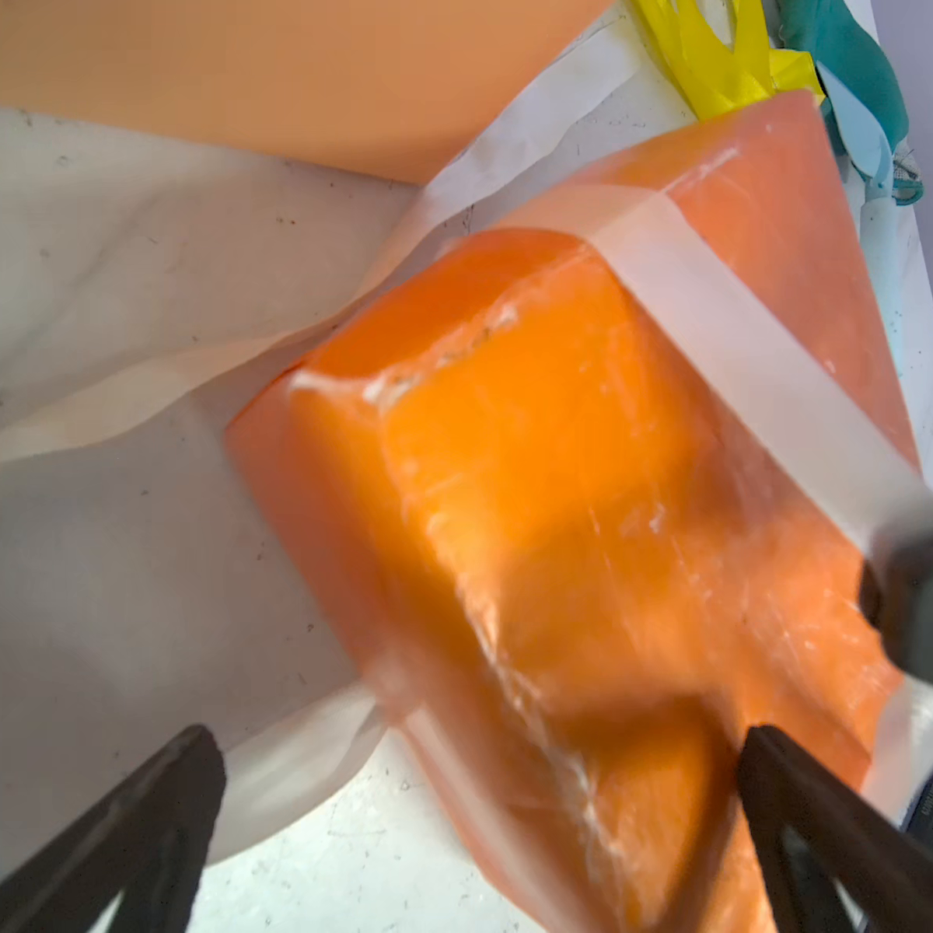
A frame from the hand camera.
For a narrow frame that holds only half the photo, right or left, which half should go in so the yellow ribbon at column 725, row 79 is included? right
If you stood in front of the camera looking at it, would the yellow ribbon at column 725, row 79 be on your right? no
